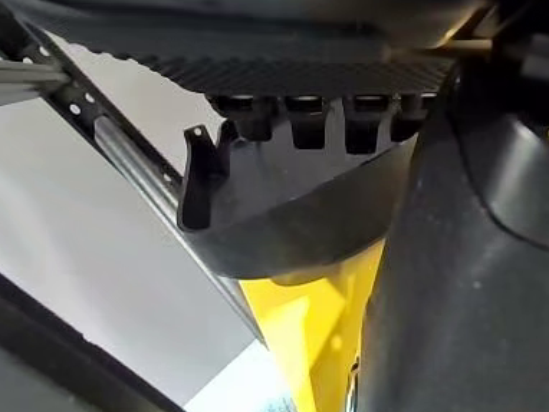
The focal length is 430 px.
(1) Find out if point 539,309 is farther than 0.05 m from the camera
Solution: Yes.
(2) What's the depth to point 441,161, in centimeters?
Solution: The depth of point 441,161 is 6.4 cm.
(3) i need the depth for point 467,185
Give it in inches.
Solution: The camera is separated from point 467,185 by 2.4 in.
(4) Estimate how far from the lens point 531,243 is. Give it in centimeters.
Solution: The camera is separated from point 531,243 by 5.7 cm.
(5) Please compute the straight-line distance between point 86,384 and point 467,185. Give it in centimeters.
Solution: The vector from point 86,384 to point 467,185 has a length of 8.4 cm.
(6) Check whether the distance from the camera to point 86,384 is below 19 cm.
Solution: Yes.
